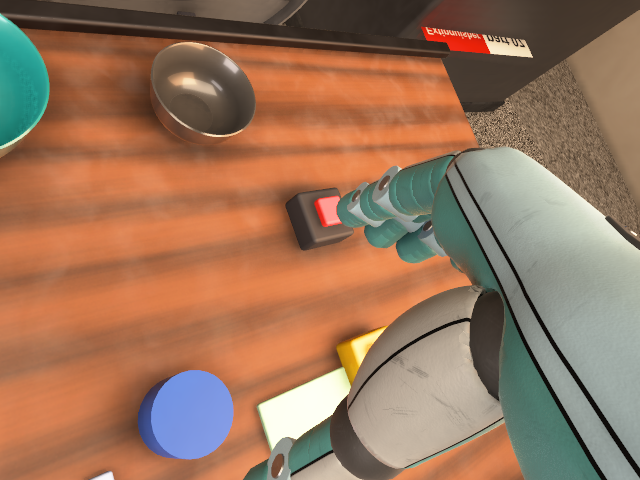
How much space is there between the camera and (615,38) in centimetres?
285.0

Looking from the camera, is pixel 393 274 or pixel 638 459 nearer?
pixel 638 459

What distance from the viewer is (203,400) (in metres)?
0.332

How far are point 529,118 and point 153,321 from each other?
2610mm

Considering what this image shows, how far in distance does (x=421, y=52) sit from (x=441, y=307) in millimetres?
630

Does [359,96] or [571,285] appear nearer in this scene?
[571,285]

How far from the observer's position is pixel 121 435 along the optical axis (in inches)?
12.98

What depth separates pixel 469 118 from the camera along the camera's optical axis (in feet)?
7.398

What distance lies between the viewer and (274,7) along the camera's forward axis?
84.7cm

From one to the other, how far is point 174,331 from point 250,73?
274 millimetres

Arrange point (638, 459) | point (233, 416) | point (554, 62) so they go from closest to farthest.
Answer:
point (638, 459), point (233, 416), point (554, 62)

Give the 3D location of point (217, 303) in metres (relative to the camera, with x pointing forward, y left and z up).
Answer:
(0.398, 0.083, -0.052)

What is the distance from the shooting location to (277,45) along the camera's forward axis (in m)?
0.527

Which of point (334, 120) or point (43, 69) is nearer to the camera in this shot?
point (43, 69)

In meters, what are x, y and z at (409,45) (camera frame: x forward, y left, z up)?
(0.644, -0.118, 0.256)

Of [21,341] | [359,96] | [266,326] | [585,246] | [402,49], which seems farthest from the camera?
[402,49]

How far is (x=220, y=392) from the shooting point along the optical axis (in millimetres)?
340

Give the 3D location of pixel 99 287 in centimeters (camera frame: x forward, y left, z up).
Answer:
(35.3, 15.9, -3.4)

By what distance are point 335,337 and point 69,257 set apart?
0.230 metres

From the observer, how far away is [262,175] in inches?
18.29

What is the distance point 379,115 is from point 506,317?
20.68 inches

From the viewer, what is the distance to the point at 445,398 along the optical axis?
0.096 meters

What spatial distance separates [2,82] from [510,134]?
7.863 feet
